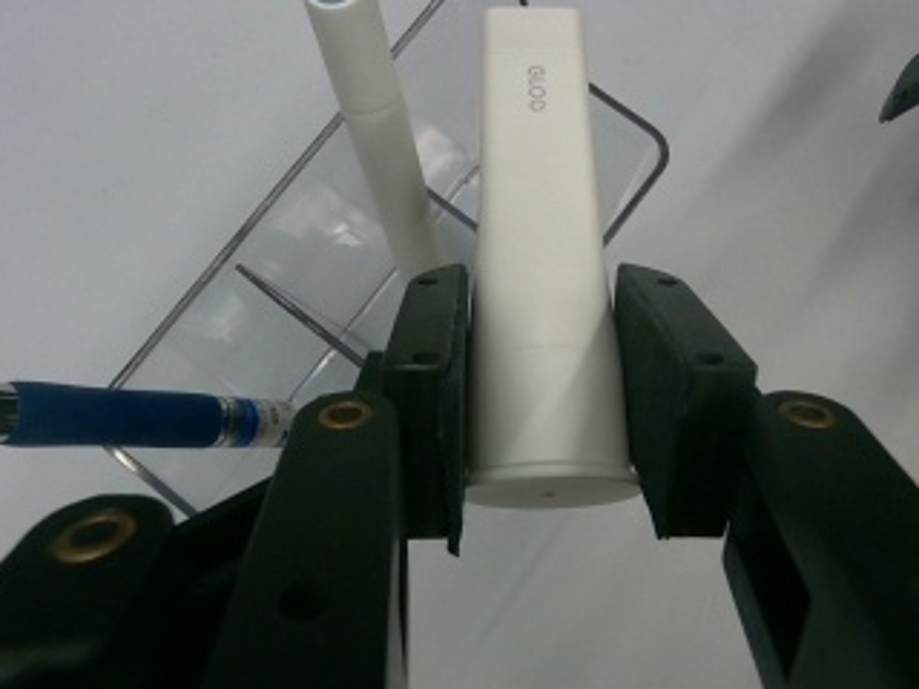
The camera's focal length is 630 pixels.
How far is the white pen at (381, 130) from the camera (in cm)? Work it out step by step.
True size ≈ 1.2 cm
Edges: (352, 140), (409, 122)
Apparent size = √((409 - 352)² + (140 - 122)²) = 60 px
Distance = focal length × true size / apparent size = 630 × 1.2 / 60 = 12.6 cm
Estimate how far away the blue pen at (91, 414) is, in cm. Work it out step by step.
True size ≈ 1.1 cm
Edges: (91, 388), (91, 446)
Apparent size = 446 - 388 = 58 px
Distance = focal length × true size / apparent size = 630 × 1.1 / 58 = 11.9 cm
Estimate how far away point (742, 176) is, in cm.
23.8
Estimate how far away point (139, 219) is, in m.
0.230
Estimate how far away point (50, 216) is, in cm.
23.0
